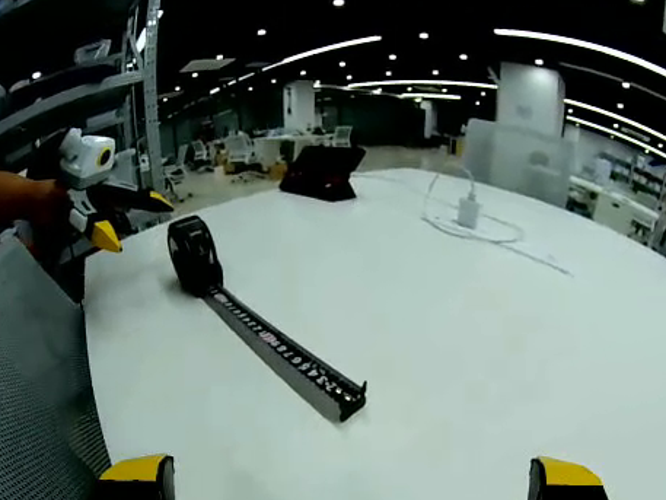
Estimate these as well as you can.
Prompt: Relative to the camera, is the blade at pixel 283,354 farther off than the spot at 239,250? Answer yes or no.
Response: no

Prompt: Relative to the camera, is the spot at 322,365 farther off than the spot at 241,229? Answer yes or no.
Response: no

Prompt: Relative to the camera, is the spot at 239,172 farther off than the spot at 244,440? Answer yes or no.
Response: yes

